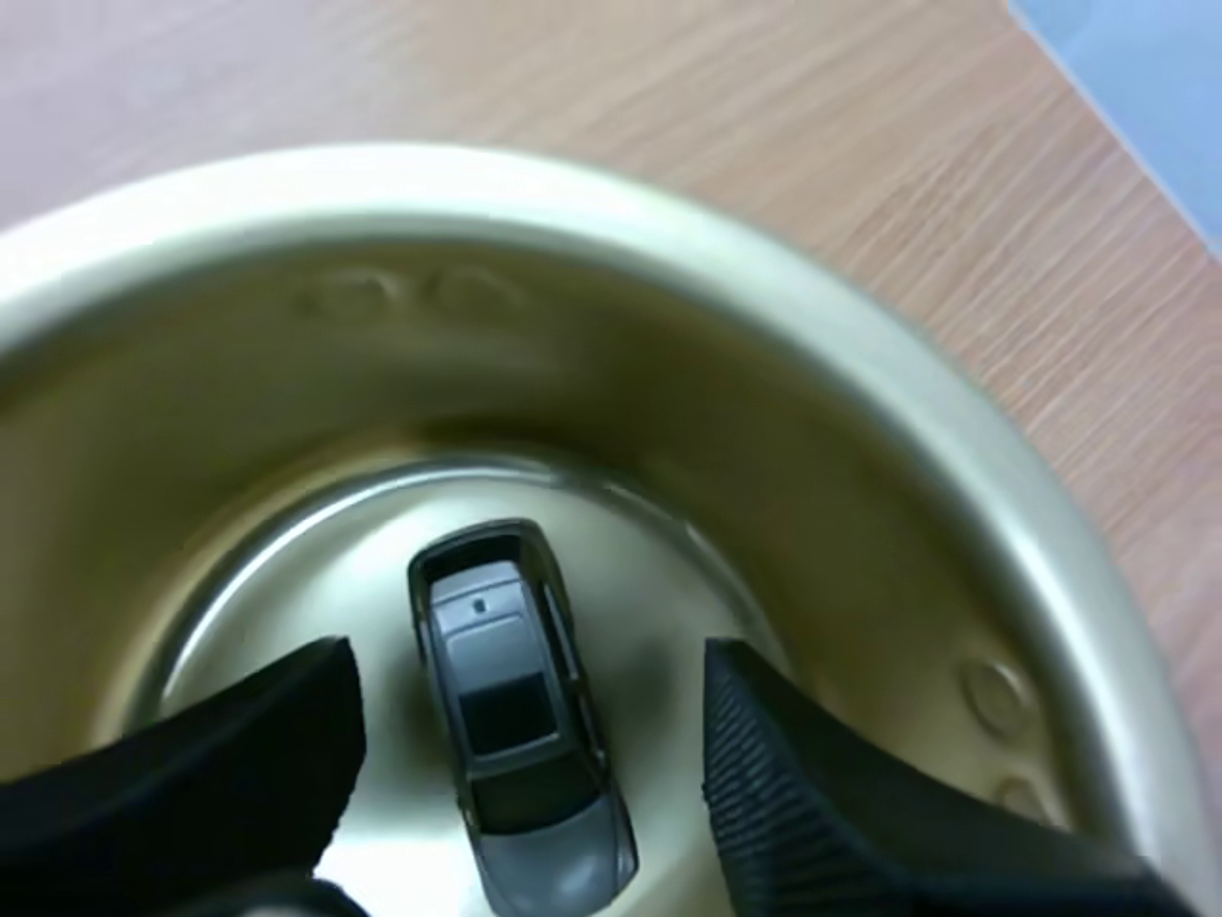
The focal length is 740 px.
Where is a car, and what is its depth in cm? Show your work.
Location: (545, 812)
Opposite edges: (449, 743), (592, 703)
Size in the image = sqrt((592 - 449)**2 + (743 - 703)**2) = 148 px
Actual size ~ 2.3 cm
Depth = focal length * actual size / size in the image = 740 * 2.3 / 148 = 11.5 cm
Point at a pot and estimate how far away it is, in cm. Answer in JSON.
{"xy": [287, 367], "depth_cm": 10.7}
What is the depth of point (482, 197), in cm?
8.4
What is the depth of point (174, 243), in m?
0.08
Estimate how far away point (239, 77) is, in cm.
15.9
